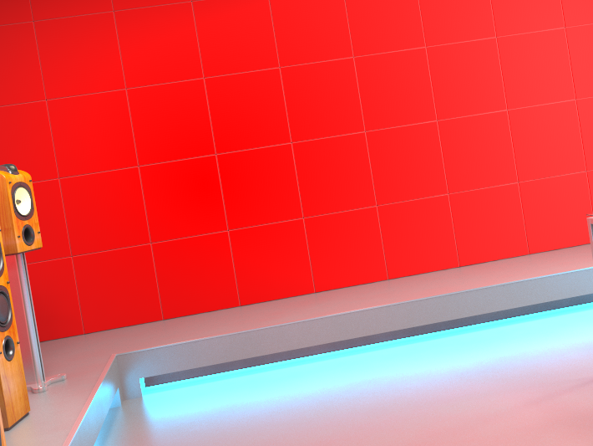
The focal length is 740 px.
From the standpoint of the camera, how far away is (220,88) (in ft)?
15.7

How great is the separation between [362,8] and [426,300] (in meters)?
1.99

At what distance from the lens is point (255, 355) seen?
4.08 m

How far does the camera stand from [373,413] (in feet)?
10.4

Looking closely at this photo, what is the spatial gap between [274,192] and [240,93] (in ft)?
2.23

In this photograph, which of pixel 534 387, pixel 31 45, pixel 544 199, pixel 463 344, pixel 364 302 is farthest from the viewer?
pixel 544 199

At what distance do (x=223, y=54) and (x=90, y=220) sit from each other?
136 centimetres

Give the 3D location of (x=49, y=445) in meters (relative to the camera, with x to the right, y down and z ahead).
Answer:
(-0.86, 0.78, 2.64)

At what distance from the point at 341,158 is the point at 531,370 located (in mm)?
1992

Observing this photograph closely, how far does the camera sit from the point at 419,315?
4.18 m

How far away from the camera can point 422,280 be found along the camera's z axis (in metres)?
4.74

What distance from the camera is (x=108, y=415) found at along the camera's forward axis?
3.78 metres

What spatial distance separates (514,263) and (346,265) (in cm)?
110

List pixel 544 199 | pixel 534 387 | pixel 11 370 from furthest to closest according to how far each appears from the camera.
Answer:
pixel 544 199 → pixel 534 387 → pixel 11 370

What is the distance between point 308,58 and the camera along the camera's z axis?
483 cm

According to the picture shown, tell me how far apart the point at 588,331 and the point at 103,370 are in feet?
8.13

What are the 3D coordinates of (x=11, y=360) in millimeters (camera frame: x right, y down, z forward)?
(-1134, 543, 2979)

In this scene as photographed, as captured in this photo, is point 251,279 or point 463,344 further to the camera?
point 251,279

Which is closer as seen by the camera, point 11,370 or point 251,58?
point 11,370

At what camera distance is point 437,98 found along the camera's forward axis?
16.2 feet

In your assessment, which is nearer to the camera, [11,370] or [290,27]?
[11,370]

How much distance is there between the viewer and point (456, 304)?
4.20 metres

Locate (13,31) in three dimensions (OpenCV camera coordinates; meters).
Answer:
(-1.77, -1.20, 4.59)
